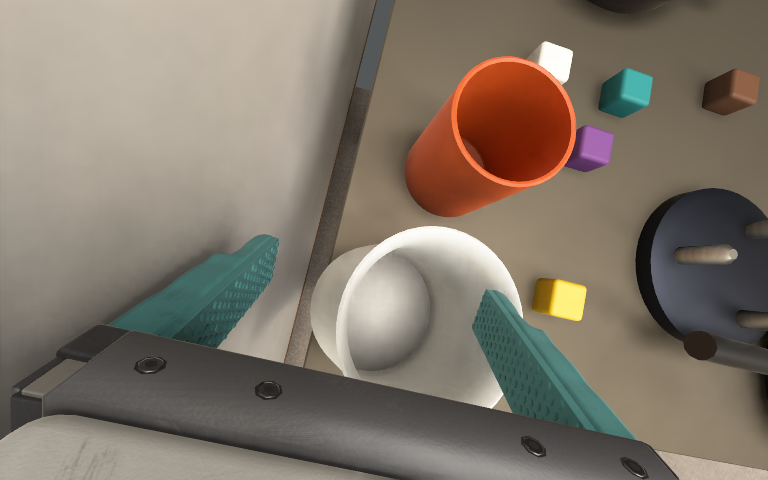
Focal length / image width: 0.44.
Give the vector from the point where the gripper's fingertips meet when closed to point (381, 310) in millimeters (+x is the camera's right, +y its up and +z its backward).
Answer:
(1, -33, -96)

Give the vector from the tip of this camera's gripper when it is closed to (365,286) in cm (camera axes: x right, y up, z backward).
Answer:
(-1.2, -1.3, -9.4)

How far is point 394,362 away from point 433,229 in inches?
5.69

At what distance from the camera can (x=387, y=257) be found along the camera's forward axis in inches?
11.25

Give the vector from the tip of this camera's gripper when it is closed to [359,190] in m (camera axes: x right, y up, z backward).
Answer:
(-0.018, 0.064, -0.111)

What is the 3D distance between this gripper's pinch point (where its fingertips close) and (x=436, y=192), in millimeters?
96

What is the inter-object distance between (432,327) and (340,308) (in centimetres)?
14.0

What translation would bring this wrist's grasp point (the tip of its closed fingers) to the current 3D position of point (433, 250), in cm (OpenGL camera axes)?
(3.3, 1.7, -3.4)

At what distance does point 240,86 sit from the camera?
138 mm

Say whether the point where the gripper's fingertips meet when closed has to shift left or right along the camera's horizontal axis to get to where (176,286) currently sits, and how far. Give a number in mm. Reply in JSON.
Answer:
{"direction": "left", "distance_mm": 61}

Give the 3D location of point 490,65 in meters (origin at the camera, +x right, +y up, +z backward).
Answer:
(0.059, 0.097, -0.196)

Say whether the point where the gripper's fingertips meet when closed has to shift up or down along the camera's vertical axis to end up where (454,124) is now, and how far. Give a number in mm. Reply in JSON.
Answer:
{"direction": "up", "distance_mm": 85}

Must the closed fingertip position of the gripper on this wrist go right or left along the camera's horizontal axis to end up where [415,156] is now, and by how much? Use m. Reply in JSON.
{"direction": "right", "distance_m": 0.026}

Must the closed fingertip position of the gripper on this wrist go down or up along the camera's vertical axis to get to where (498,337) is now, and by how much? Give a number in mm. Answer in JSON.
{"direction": "down", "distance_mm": 20}

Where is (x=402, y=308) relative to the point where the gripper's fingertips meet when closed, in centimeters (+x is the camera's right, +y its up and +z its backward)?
(1.8, -3.2, -10.1)

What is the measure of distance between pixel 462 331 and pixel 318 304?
0.318ft

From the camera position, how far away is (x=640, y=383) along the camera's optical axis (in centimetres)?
32.3

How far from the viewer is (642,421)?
320 millimetres

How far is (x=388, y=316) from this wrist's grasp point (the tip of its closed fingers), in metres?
0.104

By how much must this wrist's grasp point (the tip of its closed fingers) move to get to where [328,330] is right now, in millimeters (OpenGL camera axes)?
(-29, -28, -15)
